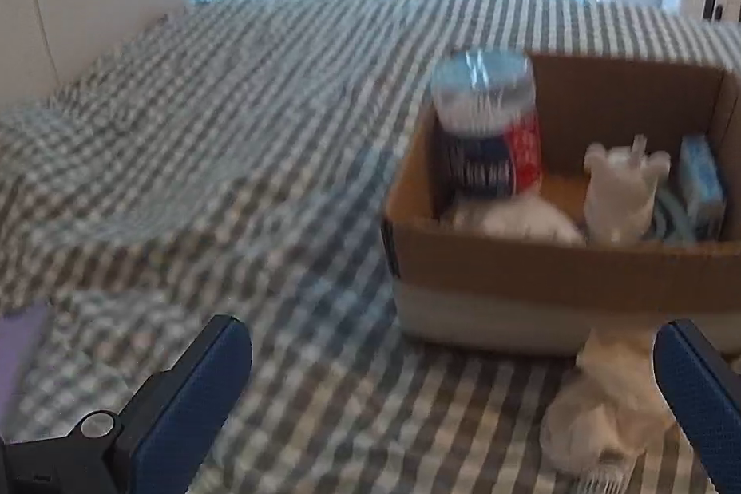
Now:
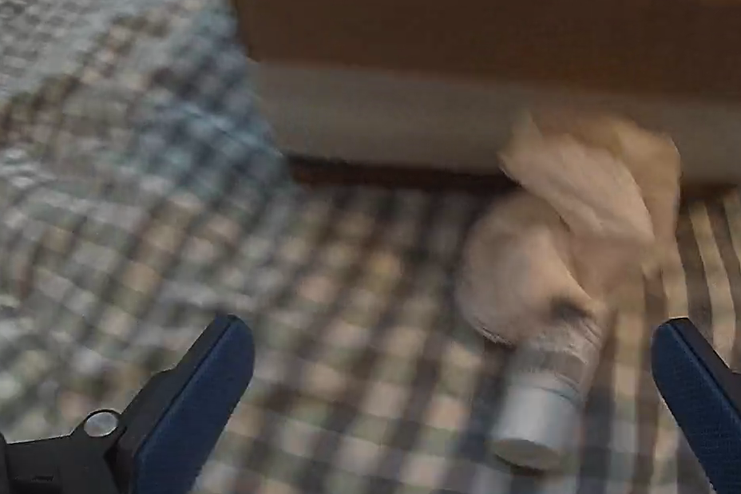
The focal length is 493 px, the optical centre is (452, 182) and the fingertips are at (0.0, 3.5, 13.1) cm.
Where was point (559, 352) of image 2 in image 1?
[606, 481]
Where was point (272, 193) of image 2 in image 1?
[402, 360]
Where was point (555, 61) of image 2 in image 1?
[615, 299]
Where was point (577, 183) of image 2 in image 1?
[624, 378]
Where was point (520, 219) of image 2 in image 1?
[584, 395]
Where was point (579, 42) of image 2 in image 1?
[632, 289]
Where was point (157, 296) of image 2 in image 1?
[324, 439]
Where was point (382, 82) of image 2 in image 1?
[496, 307]
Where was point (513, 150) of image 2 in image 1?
[582, 354]
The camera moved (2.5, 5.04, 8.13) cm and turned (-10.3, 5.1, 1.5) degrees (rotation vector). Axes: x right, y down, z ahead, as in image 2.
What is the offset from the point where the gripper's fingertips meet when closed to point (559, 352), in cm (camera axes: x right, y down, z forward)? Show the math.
Same point in image 1: (606, 481)
Lens distortion: too large to triangulate
Estimated depth ≈ 13.2 cm
Right of the camera ≈ 3.0 cm
Down from the camera ≈ 4.8 cm
From the fingertips = (right, down, depth) − fingertips = (3.0, 4.8, 13.2) − (0.0, 3.5, 13.1) = (3.0, 1.3, 0.1) cm
Between the fingers? maybe
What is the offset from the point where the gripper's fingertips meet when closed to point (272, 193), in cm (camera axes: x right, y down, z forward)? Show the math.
Same point in image 1: (402, 360)
Lens distortion: small
Without the rotation = (402, 360) rotated by (10.3, -5.1, -1.5) degrees = (364, 268)
Shift in x = 364 − 272 = 92 px
Pixels from centre = 364 − 452 = -88 px
Depth = (focal length × move right − pixels from centre × move ahead) / shift = (493 × 2.5 − (-88) × 8.13) / 92 = (1232.5 − (-715.44)) / 92 = 1947.94 / 92 = 21.2 cm
Right of the camera ≈ -8.1 cm
Down from the camera ≈ 0.5 cm
From the fingertips = (right, down, depth) − fingertips = (-8.1, 0.5, 21.2) − (0.0, 3.5, 13.1) = (-8.1, -3.0, 8.1) cm
Between the fingers? no
